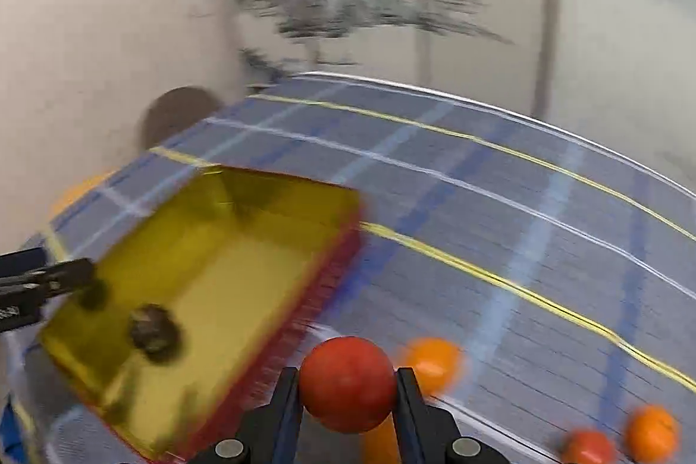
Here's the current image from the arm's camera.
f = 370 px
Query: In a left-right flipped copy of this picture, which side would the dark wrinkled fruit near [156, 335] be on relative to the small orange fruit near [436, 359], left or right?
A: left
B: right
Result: B
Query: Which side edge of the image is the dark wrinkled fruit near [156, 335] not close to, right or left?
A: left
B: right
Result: B
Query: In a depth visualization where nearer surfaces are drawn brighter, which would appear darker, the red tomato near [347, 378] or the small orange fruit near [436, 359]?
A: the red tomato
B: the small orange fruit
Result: B
